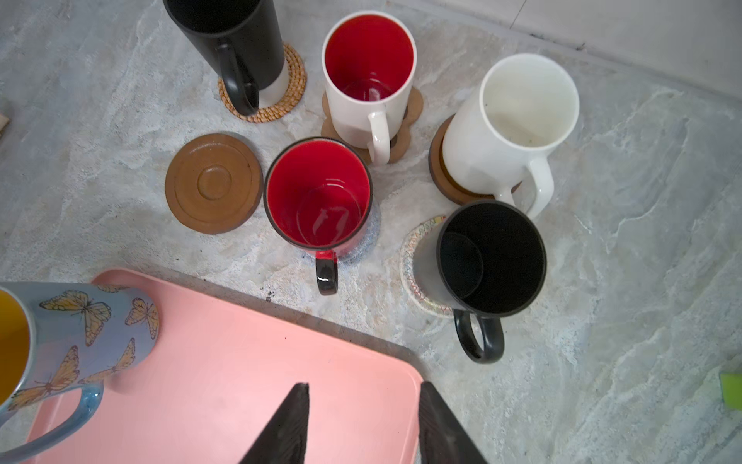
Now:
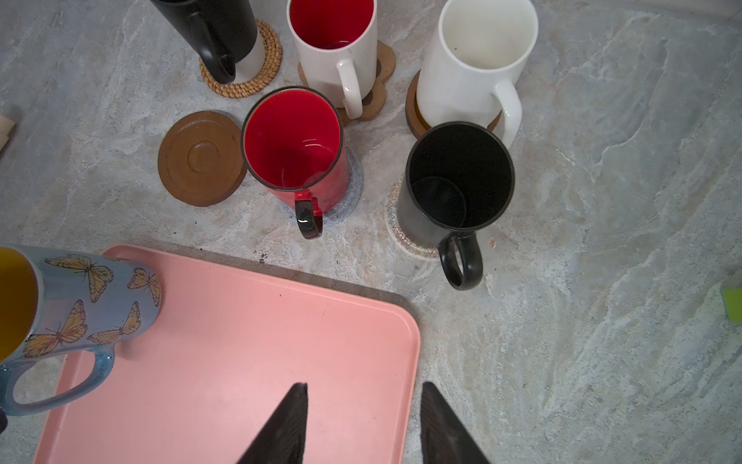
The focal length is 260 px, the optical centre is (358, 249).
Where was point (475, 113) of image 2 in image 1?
[504, 181]
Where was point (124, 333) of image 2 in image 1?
[116, 370]
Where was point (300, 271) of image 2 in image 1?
[308, 313]
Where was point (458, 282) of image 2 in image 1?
[476, 354]
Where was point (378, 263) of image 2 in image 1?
[389, 313]
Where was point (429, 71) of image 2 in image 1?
[460, 129]
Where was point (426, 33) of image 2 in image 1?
[455, 80]
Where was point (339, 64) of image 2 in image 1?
[371, 115]
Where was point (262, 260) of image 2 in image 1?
[269, 298]
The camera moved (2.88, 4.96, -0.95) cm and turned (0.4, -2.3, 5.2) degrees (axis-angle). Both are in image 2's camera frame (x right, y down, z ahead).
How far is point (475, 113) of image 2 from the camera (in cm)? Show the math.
Same point in image 1: (504, 181)
Lens distortion: small, but non-square pixels can throw off triangulation
Depth by eye ≈ 25.5 cm
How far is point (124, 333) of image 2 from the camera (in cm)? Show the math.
Same point in image 1: (116, 370)
Lens distortion: small, but non-square pixels can throw off triangulation
Depth by eye ≈ 26.4 cm
